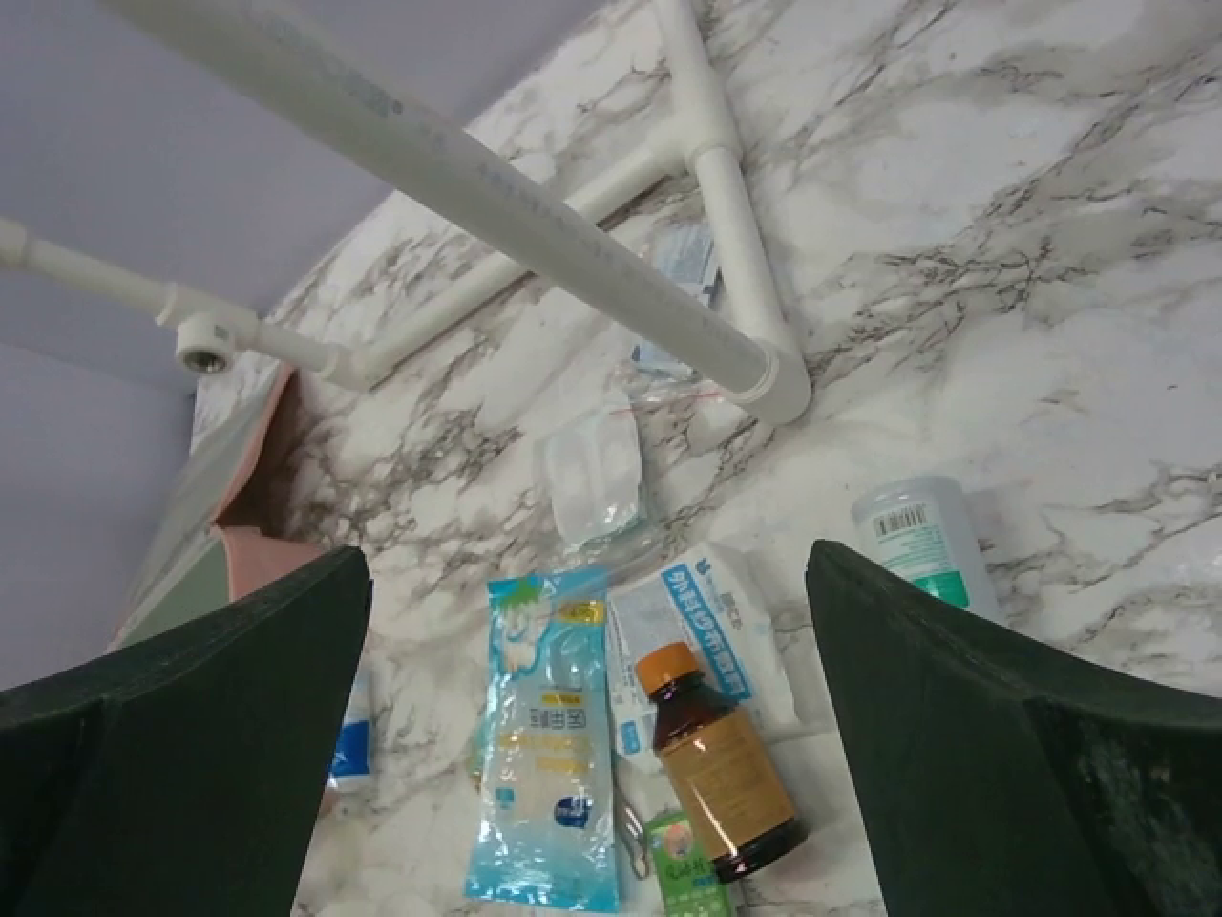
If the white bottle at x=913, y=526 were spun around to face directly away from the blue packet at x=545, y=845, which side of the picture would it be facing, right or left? right
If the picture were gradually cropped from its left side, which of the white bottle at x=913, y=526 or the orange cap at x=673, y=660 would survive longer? the white bottle
